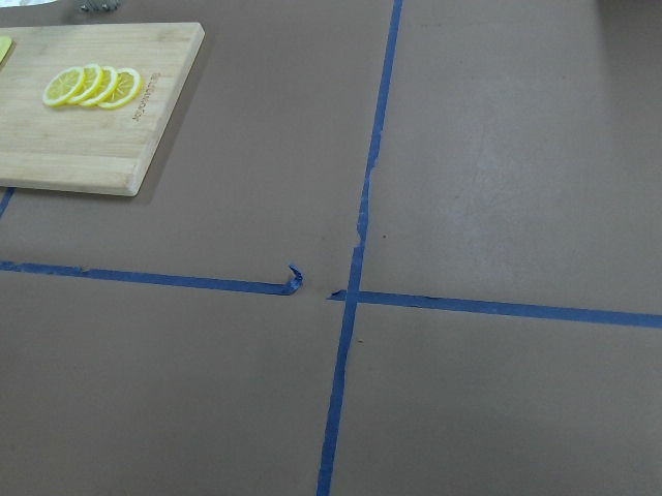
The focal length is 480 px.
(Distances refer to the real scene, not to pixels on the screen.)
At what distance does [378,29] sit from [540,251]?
312mm

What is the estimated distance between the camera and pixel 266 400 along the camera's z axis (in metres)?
0.37

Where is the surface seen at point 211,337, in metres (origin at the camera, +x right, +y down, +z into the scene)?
(-0.102, 0.077, 0.406)

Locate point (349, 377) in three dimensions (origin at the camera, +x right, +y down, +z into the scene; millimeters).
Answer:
(13, 102, 371)

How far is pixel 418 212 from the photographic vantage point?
1.395 feet

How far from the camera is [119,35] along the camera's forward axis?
0.58m

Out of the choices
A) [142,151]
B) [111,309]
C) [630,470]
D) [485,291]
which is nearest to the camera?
[630,470]

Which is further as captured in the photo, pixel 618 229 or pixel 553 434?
pixel 618 229

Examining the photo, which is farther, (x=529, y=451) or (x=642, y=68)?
(x=642, y=68)

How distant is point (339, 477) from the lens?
1.116 feet

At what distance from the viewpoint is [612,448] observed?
0.32m

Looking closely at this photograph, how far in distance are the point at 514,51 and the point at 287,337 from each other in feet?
1.21

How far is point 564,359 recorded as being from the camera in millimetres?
350

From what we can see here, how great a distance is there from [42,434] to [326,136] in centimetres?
36.4

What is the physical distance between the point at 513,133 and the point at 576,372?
22.0 cm

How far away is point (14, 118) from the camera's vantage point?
55.1 centimetres

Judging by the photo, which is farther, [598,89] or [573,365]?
[598,89]

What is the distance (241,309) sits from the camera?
0.41 m

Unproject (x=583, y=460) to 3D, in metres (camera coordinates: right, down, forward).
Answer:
(0.169, 0.144, 0.320)

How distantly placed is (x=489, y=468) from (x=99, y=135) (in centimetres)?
48.6

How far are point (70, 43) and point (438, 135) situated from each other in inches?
18.60

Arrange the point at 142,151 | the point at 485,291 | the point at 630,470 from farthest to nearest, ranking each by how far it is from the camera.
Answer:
the point at 142,151, the point at 485,291, the point at 630,470

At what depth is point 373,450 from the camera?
0.34 metres
